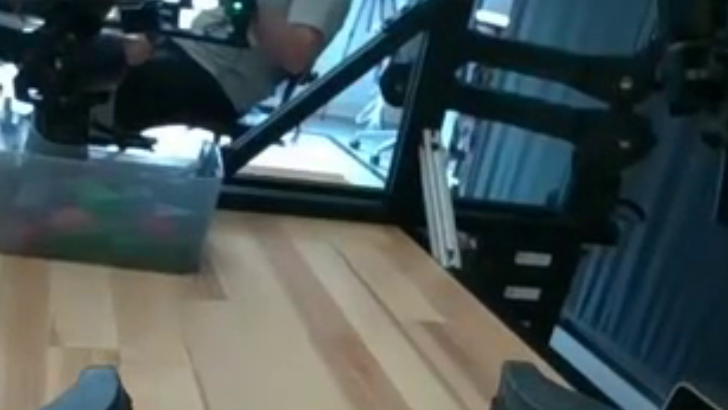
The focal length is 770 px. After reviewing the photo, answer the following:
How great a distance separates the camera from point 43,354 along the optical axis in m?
0.435

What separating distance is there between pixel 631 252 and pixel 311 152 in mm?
1756

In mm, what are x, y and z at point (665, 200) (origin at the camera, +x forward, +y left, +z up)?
(2306, -822, 6)

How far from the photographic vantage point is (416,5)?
776 mm

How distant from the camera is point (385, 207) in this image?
0.839 meters

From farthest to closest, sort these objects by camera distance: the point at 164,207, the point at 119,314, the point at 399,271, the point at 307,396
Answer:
the point at 399,271, the point at 164,207, the point at 119,314, the point at 307,396

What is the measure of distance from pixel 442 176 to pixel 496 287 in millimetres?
173

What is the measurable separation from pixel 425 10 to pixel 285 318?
364 mm

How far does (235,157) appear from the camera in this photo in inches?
29.80

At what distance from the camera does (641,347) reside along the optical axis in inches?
93.30

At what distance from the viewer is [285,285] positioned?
618mm

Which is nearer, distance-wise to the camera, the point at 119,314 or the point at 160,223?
the point at 119,314

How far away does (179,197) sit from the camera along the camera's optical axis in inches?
22.65

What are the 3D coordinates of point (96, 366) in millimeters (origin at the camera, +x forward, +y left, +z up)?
(436, 160, -96)

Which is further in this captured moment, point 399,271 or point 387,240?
point 387,240

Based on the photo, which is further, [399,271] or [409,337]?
[399,271]

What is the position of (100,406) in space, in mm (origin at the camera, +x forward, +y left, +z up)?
(85, 31, -24)

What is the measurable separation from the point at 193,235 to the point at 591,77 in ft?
1.596

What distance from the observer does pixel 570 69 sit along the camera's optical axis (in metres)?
0.862

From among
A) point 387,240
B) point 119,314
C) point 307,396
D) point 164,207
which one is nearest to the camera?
point 307,396

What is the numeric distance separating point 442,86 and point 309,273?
0.265 m

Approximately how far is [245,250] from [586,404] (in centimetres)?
59.3

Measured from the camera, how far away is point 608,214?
94.7 centimetres
